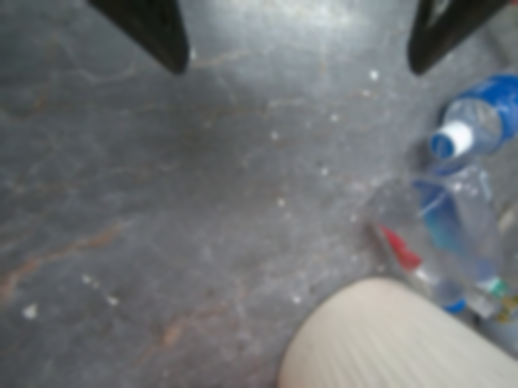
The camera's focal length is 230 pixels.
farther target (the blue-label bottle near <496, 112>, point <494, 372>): blue-label bottle near <496, 112>
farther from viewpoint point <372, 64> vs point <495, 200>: point <495, 200>
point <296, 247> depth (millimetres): 223
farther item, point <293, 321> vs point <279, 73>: point <293, 321>
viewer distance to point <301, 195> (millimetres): 211
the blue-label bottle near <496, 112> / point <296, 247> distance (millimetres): 217
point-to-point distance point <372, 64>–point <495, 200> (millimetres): 279
